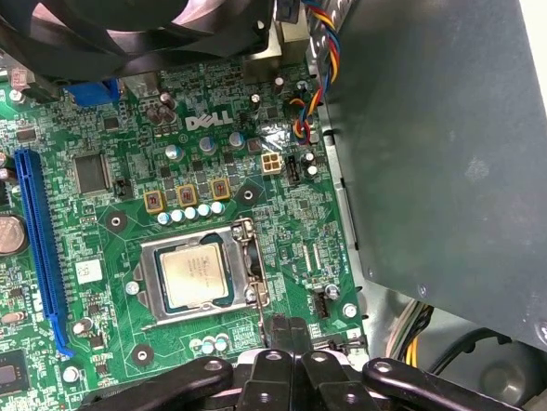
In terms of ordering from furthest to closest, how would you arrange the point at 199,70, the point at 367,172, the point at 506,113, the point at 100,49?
the point at 199,70 → the point at 367,172 → the point at 100,49 → the point at 506,113

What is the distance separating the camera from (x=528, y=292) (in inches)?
3.53

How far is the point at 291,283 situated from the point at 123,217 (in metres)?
0.102

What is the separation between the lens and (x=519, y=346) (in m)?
0.229

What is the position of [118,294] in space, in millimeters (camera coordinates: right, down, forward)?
(-87, 50, 203)

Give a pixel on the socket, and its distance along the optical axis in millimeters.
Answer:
(251, 273), 207 millimeters

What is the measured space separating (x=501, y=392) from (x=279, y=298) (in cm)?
15.7

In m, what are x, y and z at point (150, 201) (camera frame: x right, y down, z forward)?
(-0.067, -0.002, 0.201)

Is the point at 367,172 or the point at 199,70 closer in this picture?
the point at 367,172

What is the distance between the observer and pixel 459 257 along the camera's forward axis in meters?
0.117

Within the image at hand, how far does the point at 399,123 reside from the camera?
141 mm

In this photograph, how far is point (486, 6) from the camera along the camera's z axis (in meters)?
0.086

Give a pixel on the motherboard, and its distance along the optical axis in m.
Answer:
[114,217], 0.206 m

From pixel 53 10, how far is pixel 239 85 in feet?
0.347

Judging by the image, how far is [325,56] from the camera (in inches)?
8.38

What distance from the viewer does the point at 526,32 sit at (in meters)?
0.077

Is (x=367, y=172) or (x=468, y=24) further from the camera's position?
(x=367, y=172)

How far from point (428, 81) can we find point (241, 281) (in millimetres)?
139

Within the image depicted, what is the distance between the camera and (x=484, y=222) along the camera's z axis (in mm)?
102
